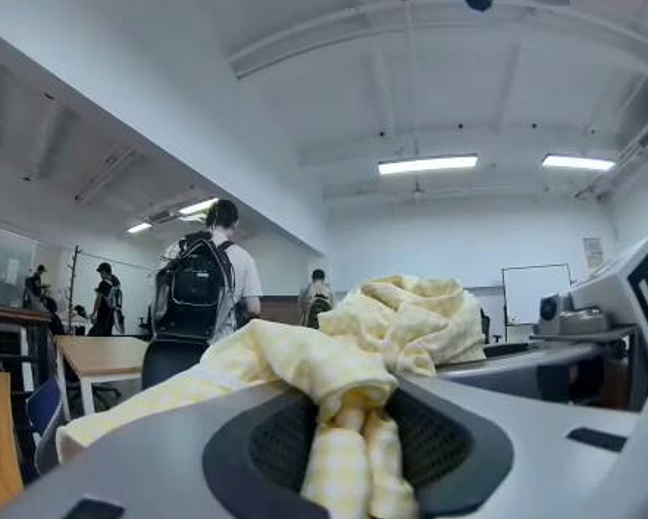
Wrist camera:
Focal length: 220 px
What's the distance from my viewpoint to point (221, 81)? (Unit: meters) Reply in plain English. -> Point (221, 81) has a depth from the camera of 1.599 m.
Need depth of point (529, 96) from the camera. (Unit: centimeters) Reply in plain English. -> The distance from the camera to point (529, 96) is 150.4 cm.
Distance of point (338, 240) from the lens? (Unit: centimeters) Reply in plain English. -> In this image, the depth of point (338, 240) is roughly 377.5 cm.
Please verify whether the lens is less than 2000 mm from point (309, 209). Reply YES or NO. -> NO
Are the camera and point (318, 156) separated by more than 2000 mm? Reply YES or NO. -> YES
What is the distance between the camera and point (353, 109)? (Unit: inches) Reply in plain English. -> Point (353, 109) lies at roughly 88.0 in from the camera.
